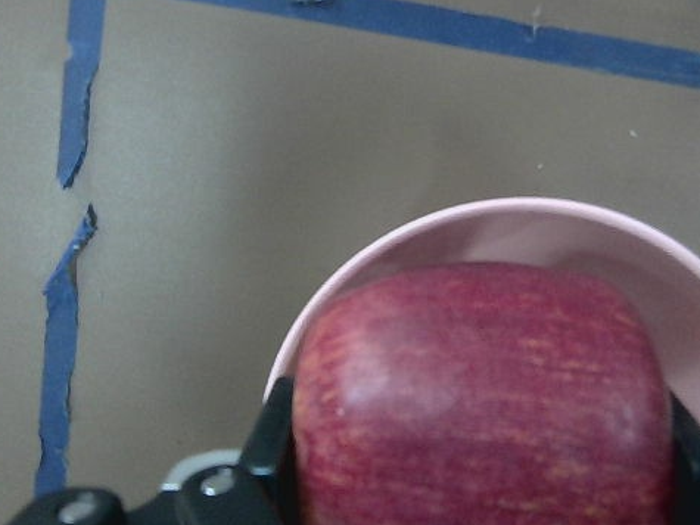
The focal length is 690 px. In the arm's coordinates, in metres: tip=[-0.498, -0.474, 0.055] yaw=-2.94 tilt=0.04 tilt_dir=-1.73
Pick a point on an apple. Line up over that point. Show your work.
Apple: at (481, 404)
Spot straight below the gripper: (465, 411)
Offset right in the image ≈ 0.000 m
Offset up in the image ≈ 0.017 m
Image right, in the arm's axes = (cos(yaw), sin(yaw)) = (cos(-2.94), sin(-2.94)) = (-0.980, -0.200)
Image up, in the arm's axes = (-sin(yaw), cos(yaw)) = (0.200, -0.980)
Move = offset right * image right + offset up * image up = 0.000 * (-0.980, -0.200) + 0.017 * (0.200, -0.980) = (0.003, -0.017) m
Goal = tip + move = (-0.498, -0.474) + (0.003, -0.017) = (-0.495, -0.491) m
Distance to move = sqrt(0.003^2 + (-0.017)^2) = 0.017 m
Lined up to begin with (within 0.02 m)? 0.017 < 0.02, so yes
